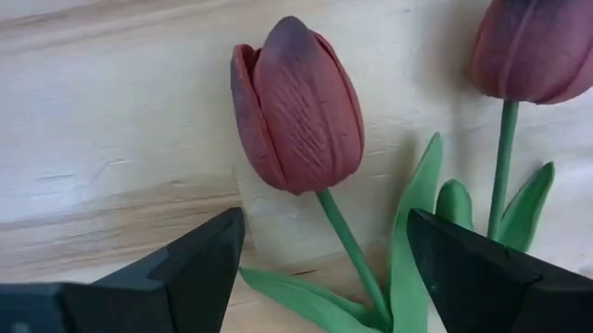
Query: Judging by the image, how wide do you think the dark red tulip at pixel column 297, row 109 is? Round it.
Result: 3 cm.
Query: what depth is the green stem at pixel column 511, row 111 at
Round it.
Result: 10 cm.
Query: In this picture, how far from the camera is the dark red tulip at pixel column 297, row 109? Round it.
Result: 7 cm.
